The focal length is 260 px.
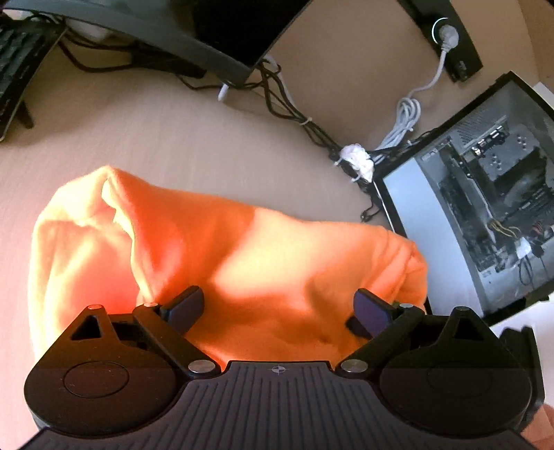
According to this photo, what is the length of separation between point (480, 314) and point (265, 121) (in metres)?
0.423

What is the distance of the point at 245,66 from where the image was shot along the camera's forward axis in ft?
0.557

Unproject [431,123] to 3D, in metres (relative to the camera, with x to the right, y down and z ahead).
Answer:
(0.330, -0.228, 0.455)

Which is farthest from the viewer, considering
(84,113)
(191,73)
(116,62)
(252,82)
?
(252,82)

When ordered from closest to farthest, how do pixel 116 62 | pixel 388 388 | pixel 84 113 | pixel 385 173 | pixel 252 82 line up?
pixel 388 388 < pixel 84 113 < pixel 116 62 < pixel 252 82 < pixel 385 173

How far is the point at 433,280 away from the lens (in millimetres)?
355

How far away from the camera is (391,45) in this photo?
1.054ft

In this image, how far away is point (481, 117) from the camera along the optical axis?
324mm

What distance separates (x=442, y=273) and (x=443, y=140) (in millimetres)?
240

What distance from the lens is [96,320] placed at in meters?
0.079

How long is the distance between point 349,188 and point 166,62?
34.9 cm

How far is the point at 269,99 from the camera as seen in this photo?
13.62 inches

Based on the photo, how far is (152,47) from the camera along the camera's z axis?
239 millimetres

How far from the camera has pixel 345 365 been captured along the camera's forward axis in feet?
0.203

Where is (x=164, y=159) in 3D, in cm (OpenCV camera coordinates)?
(-10.1, -6.5, 21.7)

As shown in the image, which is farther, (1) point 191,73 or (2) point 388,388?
(1) point 191,73

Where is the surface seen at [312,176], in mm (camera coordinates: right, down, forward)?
(53, -79, 375)

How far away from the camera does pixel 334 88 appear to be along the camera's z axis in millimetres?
393

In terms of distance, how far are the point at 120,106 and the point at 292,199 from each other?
0.726 feet

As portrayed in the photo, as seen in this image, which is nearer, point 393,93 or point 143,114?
point 143,114

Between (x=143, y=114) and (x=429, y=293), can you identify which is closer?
(x=143, y=114)

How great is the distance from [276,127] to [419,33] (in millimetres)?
304

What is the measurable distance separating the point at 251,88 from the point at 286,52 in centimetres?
7.9
